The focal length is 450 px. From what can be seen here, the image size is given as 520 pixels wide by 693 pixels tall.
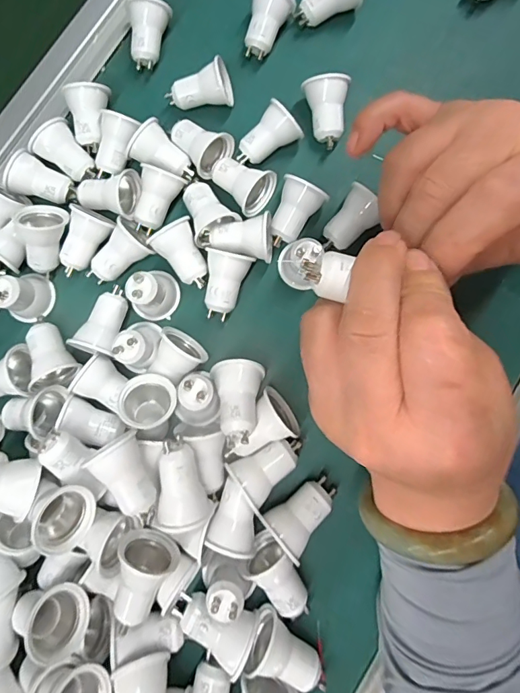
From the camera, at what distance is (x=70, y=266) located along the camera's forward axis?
29.4 cm

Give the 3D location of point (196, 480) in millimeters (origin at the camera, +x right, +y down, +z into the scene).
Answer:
(-37, 73, 273)

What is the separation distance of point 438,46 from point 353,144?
18.8 centimetres

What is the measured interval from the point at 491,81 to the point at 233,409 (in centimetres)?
30.2

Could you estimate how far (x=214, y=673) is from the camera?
0.949ft

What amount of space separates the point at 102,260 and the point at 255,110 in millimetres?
156

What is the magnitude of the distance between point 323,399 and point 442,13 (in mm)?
316

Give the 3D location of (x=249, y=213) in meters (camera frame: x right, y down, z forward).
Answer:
(-0.008, -0.094, 0.300)

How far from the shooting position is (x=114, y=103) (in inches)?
12.52

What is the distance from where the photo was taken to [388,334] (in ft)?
0.543

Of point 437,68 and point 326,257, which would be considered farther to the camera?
point 437,68

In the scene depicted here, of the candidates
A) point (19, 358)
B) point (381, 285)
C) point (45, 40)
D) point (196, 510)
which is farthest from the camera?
point (45, 40)

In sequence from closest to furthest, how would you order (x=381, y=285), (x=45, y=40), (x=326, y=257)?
(x=381, y=285)
(x=326, y=257)
(x=45, y=40)

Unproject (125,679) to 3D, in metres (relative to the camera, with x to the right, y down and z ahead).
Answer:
(-0.074, 0.176, 0.278)

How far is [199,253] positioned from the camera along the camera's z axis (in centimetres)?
29.3

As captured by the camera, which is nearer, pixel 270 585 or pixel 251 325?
pixel 270 585

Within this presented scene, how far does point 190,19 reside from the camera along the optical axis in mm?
309

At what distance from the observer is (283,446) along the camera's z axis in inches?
11.34

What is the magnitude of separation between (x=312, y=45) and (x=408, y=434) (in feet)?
0.957

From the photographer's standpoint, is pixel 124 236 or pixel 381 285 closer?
pixel 381 285

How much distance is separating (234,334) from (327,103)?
0.172 metres

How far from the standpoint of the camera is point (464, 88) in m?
0.313

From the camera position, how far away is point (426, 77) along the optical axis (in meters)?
0.312
